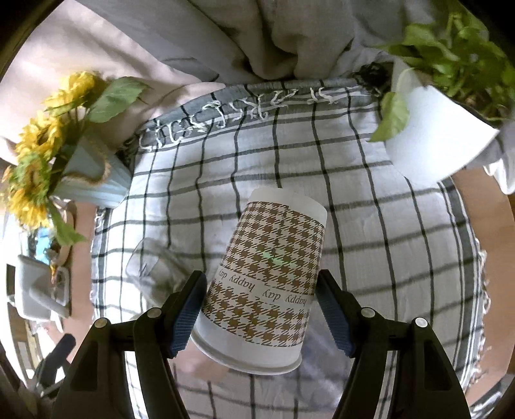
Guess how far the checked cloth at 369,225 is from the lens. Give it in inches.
Approx. 8.4 inches
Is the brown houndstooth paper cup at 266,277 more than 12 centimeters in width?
No
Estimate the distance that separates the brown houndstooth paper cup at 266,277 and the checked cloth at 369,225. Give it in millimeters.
Approx. 182 millimeters
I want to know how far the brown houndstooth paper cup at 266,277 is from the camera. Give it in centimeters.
Approx. 8.7 centimeters
